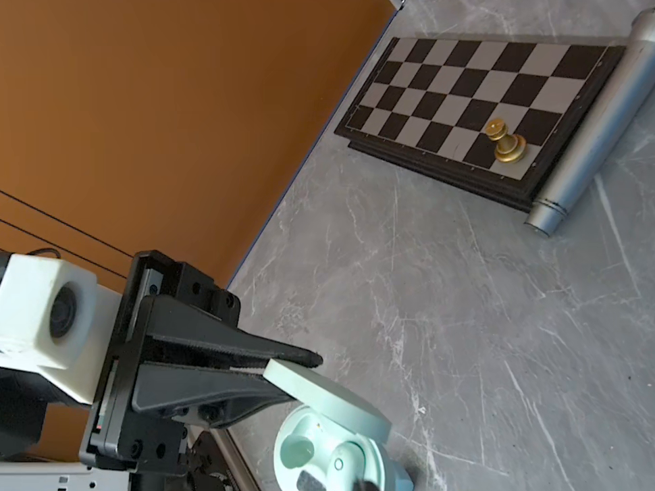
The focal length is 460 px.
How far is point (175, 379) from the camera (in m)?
0.203
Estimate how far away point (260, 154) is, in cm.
79.4
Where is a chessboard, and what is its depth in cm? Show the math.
Pixel: (440, 86)
Endpoints: (446, 181), (498, 39)
Span in the image = √((498 − 446)² + (181 − 39)²) = 151 px
Actual span ≈ 16.8 cm
Distance = focal length × actual span ÷ span in the image = 460 × 16.8 ÷ 151 = 51.2 cm
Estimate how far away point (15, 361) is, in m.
0.164
